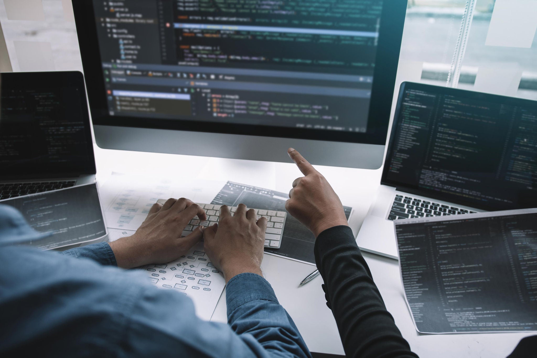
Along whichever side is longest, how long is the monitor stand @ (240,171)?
18.0 centimetres

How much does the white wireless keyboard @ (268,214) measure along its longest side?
26.0 centimetres

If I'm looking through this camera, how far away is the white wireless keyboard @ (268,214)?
91.8 centimetres

